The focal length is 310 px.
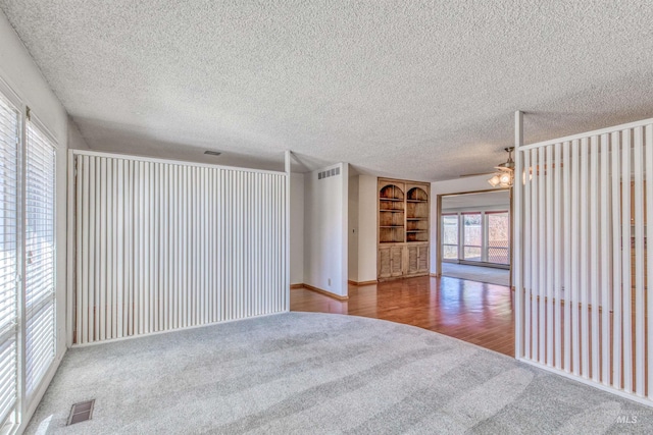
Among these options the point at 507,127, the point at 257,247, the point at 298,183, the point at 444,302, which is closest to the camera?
the point at 507,127

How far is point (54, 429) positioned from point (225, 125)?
295cm

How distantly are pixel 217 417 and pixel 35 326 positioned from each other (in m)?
1.56

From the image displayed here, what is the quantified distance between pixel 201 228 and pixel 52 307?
1.70 m

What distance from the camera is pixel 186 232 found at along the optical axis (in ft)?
13.2

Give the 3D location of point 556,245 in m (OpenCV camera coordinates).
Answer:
(2.18, 0.26, 2.93)

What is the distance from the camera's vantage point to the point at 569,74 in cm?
229

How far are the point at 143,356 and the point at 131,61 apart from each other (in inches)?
108

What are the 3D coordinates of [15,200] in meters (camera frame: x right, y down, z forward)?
(-1.94, -0.11, 1.94)

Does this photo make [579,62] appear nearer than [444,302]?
Yes

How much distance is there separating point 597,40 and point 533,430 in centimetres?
248

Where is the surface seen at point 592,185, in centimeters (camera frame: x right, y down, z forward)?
(231, -27, 269)

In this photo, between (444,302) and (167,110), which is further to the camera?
(444,302)

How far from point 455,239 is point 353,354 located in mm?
10385

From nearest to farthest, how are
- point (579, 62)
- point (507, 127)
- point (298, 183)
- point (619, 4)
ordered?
point (619, 4) < point (579, 62) < point (507, 127) < point (298, 183)

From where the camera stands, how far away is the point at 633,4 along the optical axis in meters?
1.56

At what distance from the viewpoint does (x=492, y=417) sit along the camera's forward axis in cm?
216

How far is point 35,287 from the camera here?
2340 mm

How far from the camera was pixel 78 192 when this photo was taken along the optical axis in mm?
3402

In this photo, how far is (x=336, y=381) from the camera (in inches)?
103

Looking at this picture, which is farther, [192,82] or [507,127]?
[507,127]

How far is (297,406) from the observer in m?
2.27

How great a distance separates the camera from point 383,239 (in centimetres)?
774
